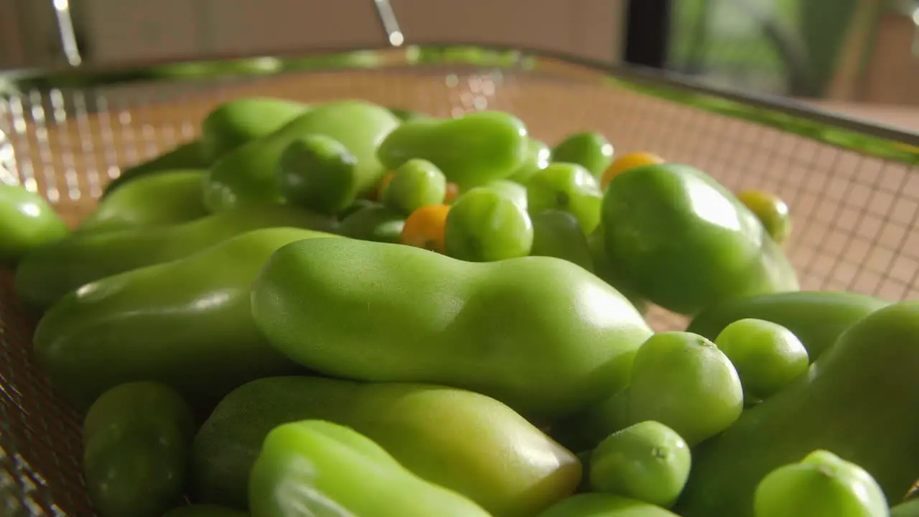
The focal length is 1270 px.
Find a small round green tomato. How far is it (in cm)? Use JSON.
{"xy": [685, 385], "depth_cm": 28.2}
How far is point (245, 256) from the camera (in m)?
0.332
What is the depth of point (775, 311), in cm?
33.1
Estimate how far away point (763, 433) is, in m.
0.288
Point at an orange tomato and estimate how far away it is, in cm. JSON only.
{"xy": [627, 164], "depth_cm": 42.0}
